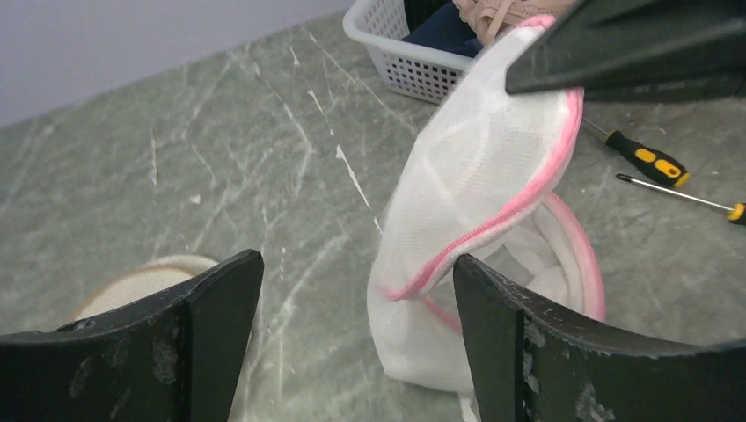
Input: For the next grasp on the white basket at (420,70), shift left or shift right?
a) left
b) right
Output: b)
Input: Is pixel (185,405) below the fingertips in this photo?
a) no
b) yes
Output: b)
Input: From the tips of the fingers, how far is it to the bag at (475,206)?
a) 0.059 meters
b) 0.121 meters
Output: a)
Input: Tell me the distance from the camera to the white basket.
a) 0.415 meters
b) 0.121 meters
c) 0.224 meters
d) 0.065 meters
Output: a)
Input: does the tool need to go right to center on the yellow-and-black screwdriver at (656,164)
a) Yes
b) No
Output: a)
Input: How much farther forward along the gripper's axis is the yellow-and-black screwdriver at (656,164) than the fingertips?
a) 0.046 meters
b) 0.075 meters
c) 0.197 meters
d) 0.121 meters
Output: c)
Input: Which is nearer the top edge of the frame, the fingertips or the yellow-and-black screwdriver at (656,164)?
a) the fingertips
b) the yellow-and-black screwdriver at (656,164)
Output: b)
